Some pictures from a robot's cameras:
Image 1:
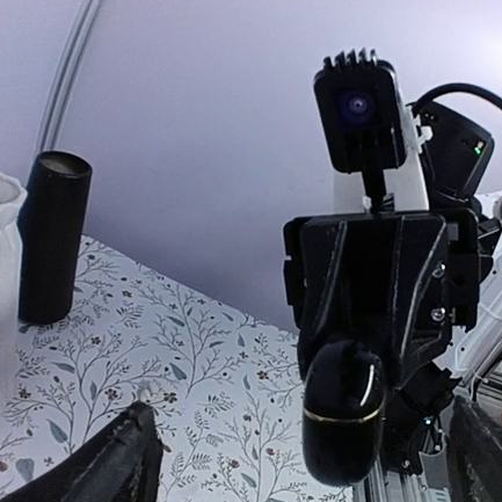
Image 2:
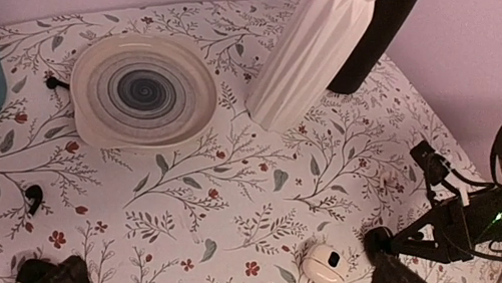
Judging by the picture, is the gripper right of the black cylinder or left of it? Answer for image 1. right
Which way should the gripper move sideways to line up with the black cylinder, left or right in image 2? right
